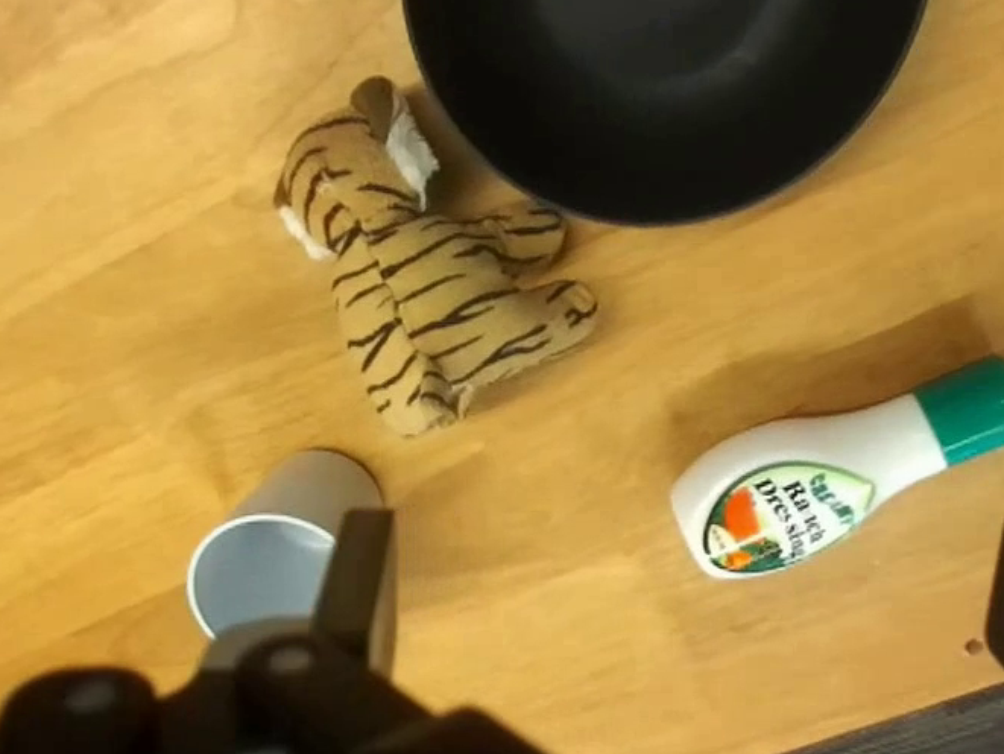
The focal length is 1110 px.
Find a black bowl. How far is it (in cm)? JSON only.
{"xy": [664, 20], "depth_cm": 42.5}
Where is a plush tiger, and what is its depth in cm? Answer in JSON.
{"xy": [448, 329], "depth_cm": 40.5}
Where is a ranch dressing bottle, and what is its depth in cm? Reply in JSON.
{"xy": [792, 481], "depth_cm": 46.2}
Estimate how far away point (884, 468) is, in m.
0.457
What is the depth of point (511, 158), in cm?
40.1
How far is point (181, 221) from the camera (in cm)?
48.6
